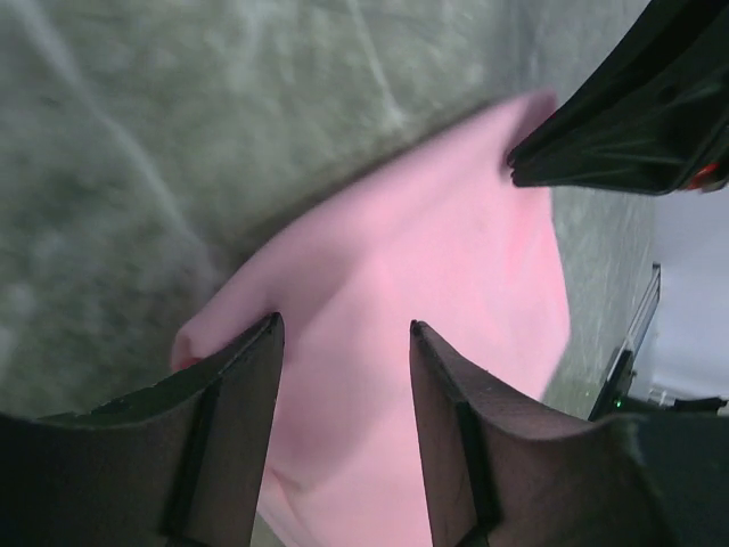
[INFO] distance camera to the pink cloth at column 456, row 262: 24.0 cm
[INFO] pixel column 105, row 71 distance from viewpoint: 11.7 cm
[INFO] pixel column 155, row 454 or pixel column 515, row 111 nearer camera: pixel column 155, row 454
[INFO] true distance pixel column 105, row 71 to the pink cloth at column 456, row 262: 17.7 cm
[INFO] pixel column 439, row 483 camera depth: 9.2 cm
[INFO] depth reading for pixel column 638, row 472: 3.2 cm
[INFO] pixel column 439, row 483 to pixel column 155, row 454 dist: 5.8 cm
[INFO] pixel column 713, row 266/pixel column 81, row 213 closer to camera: pixel column 81, row 213
